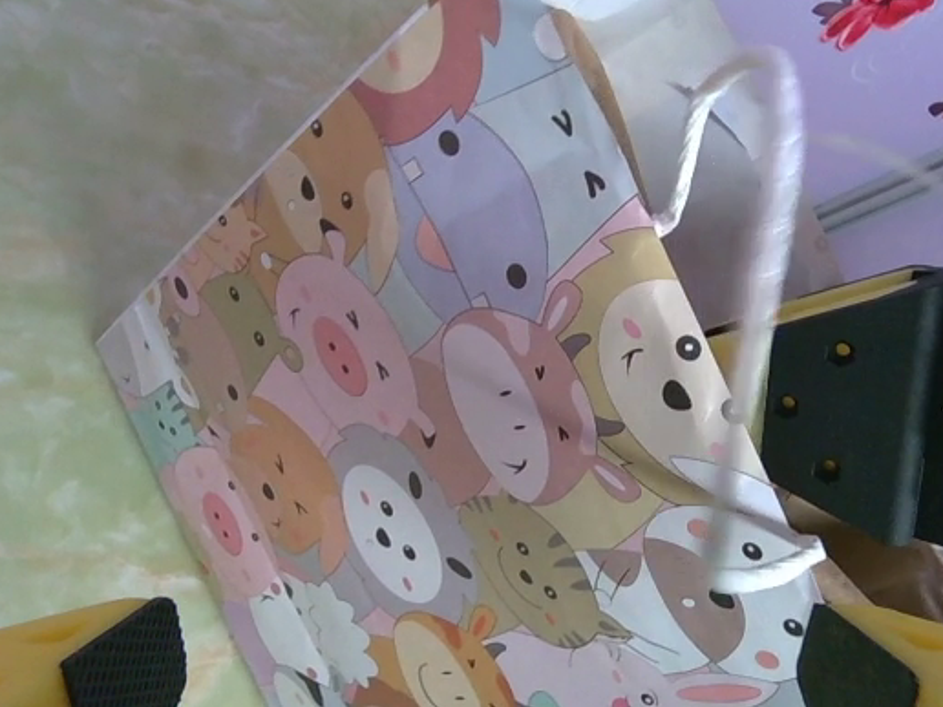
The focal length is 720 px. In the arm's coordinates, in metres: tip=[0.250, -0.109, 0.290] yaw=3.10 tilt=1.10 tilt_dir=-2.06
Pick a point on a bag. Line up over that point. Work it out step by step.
Bag: at (445, 404)
Spot straight below the gripper: (52, 649)
Offset right in the picture ≈ 0.045 m
Offset up in the picture ≈ 0.060 m
Picture right, in the arm's axes = (cos(yaw), sin(yaw)) = (cos(3.10), sin(3.10)) = (-0.999, 0.042)
Picture up, in the arm's axes = (-sin(yaw), cos(yaw)) = (-0.042, -0.999)
Move = offset right × picture right + offset up × picture up = 0.045 × (-0.999, 0.042) + 0.060 × (-0.042, -0.999) = (-0.047, -0.058) m
Target = tip + move = (0.250, -0.109) + (-0.047, -0.058) = (0.203, -0.167) m
Length of the move = √((-0.047)² + (-0.058)²) = 0.075 m
Lined up already (within 0.02 m)? 0.075 ≥ 0.02, so no
